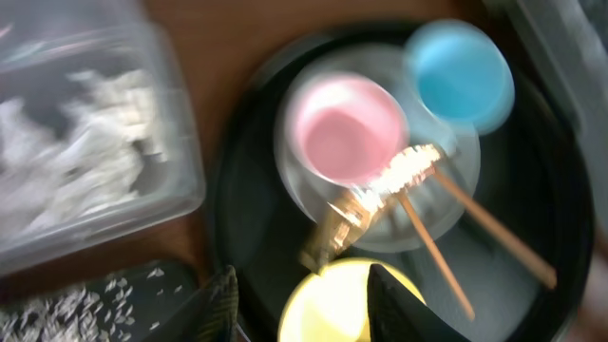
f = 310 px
Tell me the distance between the camera and pixel [184, 50]. Roughly is fine.
0.31 m
what is distance of pixel [223, 242] to the camera
Roughly is fine.
0.28 m
How far do you reckon pixel [232, 22] is from pixel [101, 207]? Roughly is fine.
0.22 m
What is the distance between the camera and pixel [221, 319]? Roughly is fine.
0.08 m
Please report the distance between the lens and pixel [232, 22]. Roughly is fine.
0.31 m
